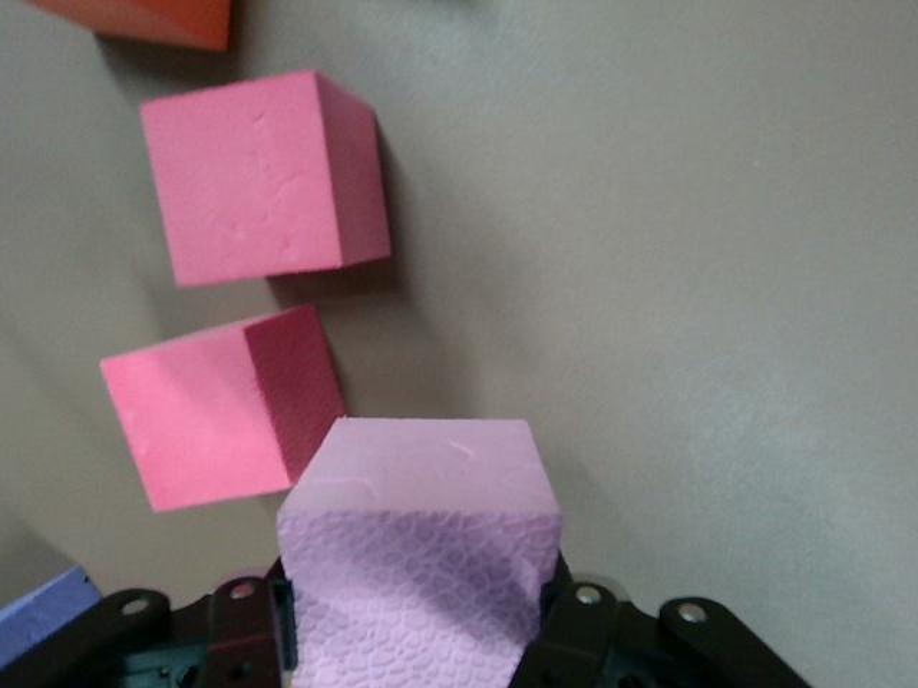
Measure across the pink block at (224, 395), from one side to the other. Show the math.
Physical size ≈ 6.1 cm
Edges: (206, 330), (253, 494)
Size in pixels = √((253 − 206)² + (494 − 330)²) = 171 px
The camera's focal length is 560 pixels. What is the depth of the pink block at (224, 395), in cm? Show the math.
Distance from the camera = focal length × physical size / size in pixels = 560 × 6.1 / 171 = 20.0 cm
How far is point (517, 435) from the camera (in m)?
0.156
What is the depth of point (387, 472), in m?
0.131
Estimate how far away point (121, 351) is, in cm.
26.4
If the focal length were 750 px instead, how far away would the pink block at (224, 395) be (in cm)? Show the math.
Distance from the camera = focal length × physical size / size in pixels = 750 × 6.1 / 171 = 26.8 cm
